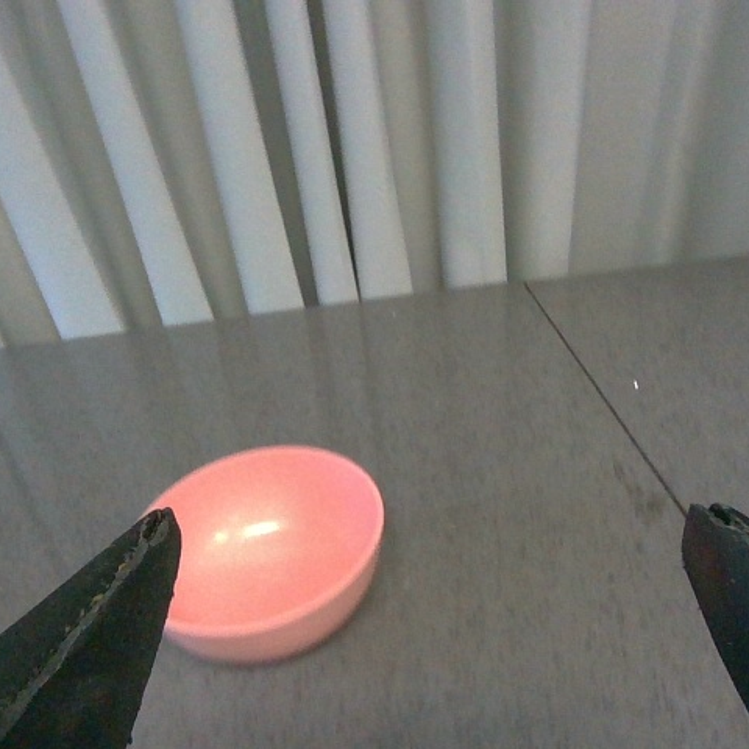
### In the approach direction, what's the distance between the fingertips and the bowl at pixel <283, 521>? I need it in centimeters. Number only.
21.3

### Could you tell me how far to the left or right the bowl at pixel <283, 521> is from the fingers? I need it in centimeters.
left 5.7

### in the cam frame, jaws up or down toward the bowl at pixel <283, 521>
down

